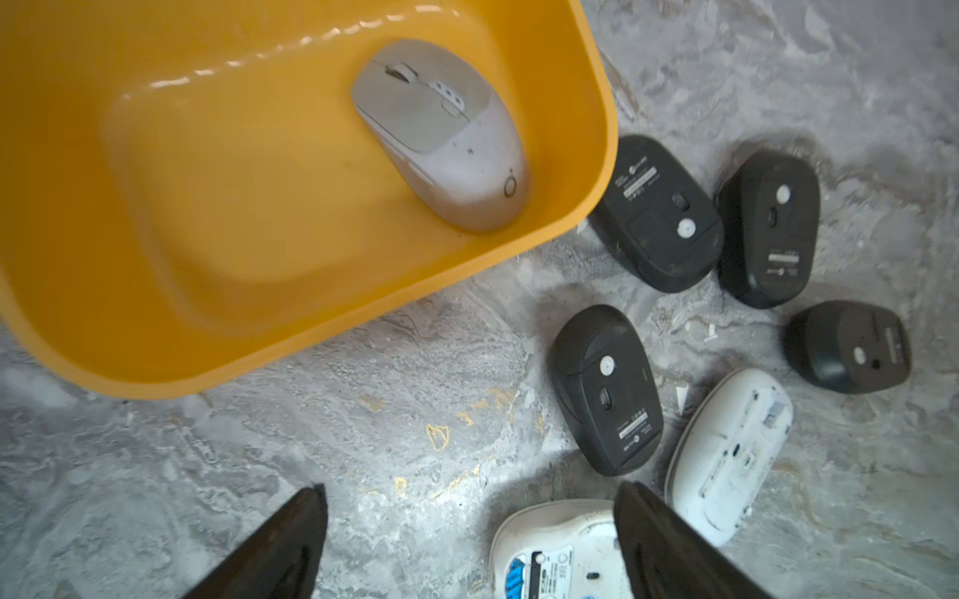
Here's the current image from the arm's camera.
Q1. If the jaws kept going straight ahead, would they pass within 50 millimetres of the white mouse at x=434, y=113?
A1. no

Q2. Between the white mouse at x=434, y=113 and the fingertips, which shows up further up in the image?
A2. the white mouse at x=434, y=113

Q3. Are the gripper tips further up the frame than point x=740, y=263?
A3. no

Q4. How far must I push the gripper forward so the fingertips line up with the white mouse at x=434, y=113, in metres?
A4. 0.120 metres

